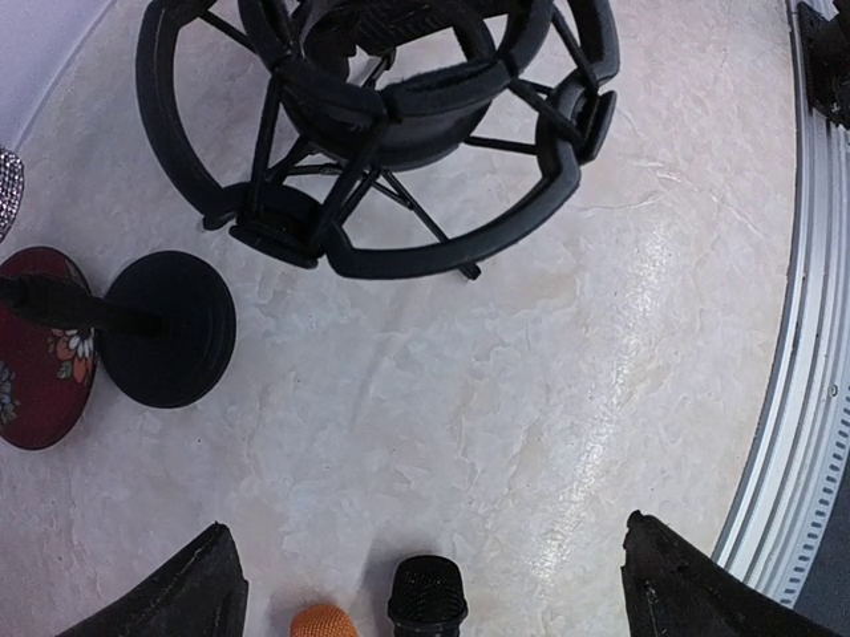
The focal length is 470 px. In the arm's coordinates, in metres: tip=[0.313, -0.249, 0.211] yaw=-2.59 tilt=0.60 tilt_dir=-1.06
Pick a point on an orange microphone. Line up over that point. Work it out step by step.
Orange microphone: pixel (323, 620)
Spot straight below the gripper: (422, 444)
Gap right in the image ≈ -0.066 m
Gap up in the image ≈ -0.112 m
Image right, in the arm's axes = (cos(yaw), sin(yaw)) = (cos(-2.59), sin(-2.59)) = (-0.852, -0.524)
Image up, in the arm's axes = (-sin(yaw), cos(yaw)) = (0.524, -0.852)
Move = gap right × image right + gap up × image up = -0.066 × (-0.852, -0.524) + (-0.112) × (0.524, -0.852) = (-0.002, 0.130) m
Goal = tip + move = (0.313, -0.249) + (-0.002, 0.130) = (0.311, -0.119) m
Distance to move = √((-0.002)² + 0.130²) = 0.130 m
Lined up before moving (within 0.02 m)? 0.130 ≥ 0.02, so no
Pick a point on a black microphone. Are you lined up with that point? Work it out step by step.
Black microphone: pixel (426, 607)
Spot straight below the gripper: (422, 444)
Gap right in the image ≈ 0.000 m
Gap up in the image ≈ -0.095 m
Image right, in the arm's axes = (cos(yaw), sin(yaw)) = (cos(-2.59), sin(-2.59)) = (-0.852, -0.524)
Image up, in the arm's axes = (-sin(yaw), cos(yaw)) = (0.524, -0.852)
Move = gap right × image right + gap up × image up = 0.000 × (-0.852, -0.524) + (-0.095) × (0.524, -0.852) = (-0.050, 0.081) m
Goal = tip + move = (0.313, -0.249) + (-0.050, 0.081) = (0.263, -0.168) m
Distance to move = √((-0.050)² + 0.081²) = 0.095 m
Lined up (within 0.02 m)? 0.095 ≥ 0.02, so no
